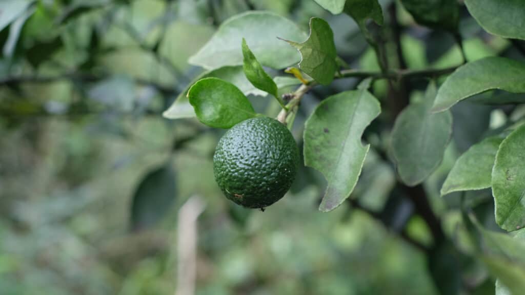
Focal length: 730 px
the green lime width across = 4.6 centimetres.
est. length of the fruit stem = 2.7 centimetres.
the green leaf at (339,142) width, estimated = 3.4 centimetres.
